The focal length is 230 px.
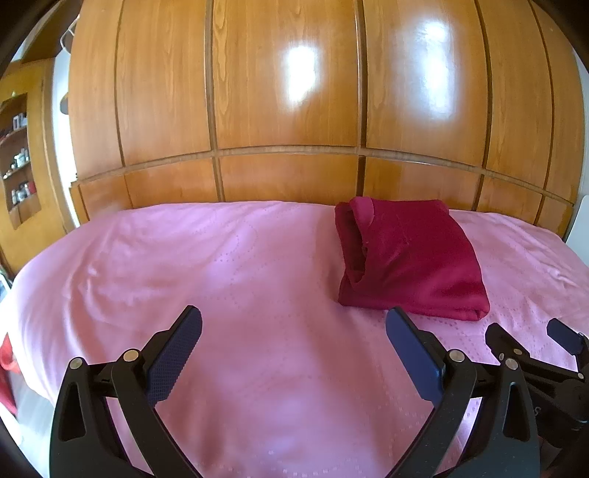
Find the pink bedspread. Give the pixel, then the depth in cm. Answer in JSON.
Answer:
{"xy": [239, 276], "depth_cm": 34.4}

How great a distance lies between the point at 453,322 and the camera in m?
0.236

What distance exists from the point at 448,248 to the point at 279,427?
308mm

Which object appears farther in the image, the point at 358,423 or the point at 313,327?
the point at 313,327

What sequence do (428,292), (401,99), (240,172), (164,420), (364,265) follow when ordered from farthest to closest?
(240,172) > (401,99) > (364,265) > (428,292) > (164,420)

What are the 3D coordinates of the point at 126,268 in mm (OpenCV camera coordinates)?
(-331, 46, 357)

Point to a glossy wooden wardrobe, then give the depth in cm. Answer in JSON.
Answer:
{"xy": [287, 110], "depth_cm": 50.3}

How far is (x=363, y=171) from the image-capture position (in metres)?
0.567

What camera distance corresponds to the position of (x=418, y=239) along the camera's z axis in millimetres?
298

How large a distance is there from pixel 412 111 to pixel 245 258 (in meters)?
0.538

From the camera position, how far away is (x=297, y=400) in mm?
184

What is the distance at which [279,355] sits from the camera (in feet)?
0.755

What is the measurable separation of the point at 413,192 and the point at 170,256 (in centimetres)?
62.8

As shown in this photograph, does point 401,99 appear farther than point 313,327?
Yes

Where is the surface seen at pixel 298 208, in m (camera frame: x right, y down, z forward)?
(0.007, -0.088, 0.537)

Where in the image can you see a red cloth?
[7,360]

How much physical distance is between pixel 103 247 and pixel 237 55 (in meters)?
0.596

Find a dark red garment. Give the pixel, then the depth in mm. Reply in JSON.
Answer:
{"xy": [412, 257], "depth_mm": 270}

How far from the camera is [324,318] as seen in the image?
10.87 inches

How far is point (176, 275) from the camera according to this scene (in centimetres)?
34.4

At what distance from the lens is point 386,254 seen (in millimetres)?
280
